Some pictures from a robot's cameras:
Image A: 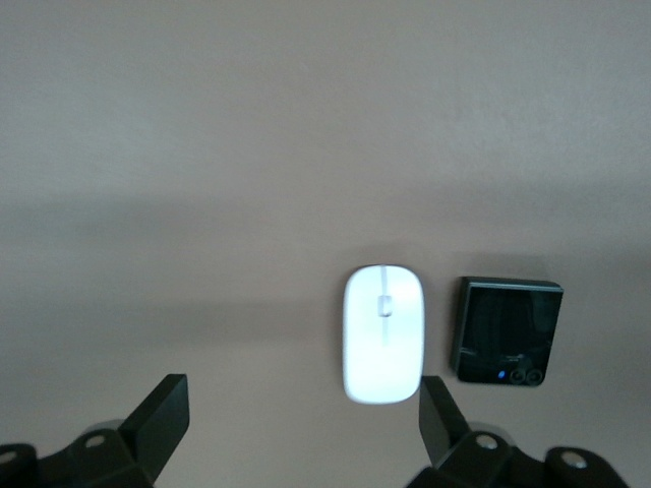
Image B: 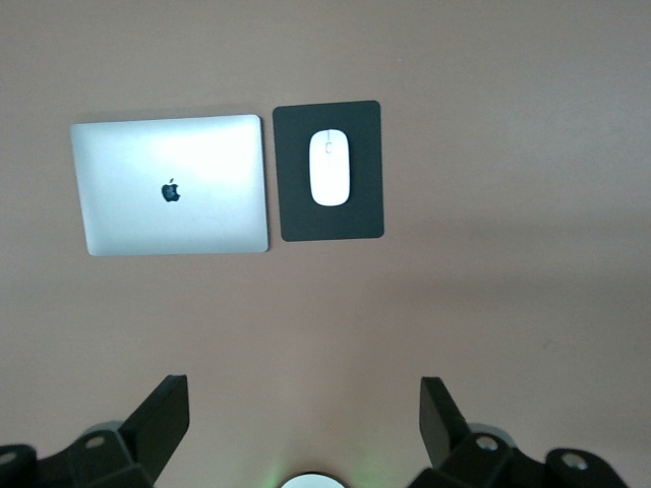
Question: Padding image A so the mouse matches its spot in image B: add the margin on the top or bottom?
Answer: Bottom

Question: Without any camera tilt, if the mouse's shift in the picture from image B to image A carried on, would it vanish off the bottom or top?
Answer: Bottom

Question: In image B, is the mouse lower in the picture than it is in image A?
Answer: No

